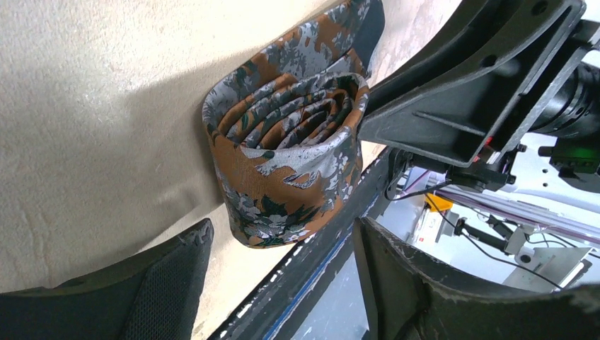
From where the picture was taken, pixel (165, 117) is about 129 millimeters away.
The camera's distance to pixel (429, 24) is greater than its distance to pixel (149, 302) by 334 millimeters.
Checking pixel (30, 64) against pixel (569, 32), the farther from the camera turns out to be pixel (569, 32).
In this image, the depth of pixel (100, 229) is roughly 120 millimeters.
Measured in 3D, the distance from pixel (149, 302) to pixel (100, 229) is 53 millimeters.
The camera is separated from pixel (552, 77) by 169 millimeters.
